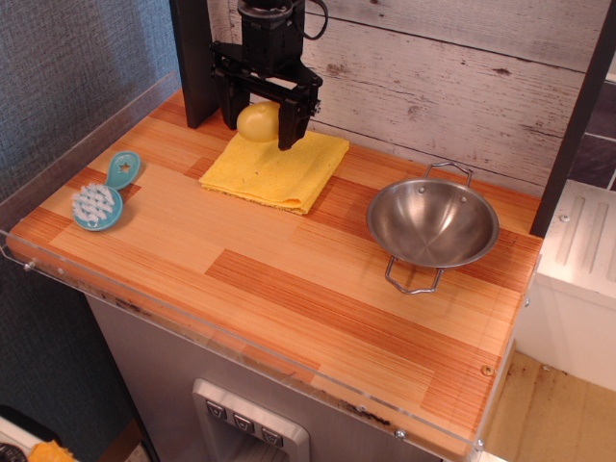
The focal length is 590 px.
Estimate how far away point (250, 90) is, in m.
0.476
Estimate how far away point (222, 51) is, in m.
0.468
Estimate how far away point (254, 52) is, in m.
0.443
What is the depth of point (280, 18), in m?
0.418
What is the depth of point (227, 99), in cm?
48.3
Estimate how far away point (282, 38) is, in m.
0.439
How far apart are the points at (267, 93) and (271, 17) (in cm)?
6.8
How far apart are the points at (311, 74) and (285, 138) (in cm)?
5.5
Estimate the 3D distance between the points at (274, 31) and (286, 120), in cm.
6.8
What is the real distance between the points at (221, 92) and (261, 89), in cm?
3.6
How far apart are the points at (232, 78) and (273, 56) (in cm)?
5.0
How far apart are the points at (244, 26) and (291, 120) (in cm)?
7.7
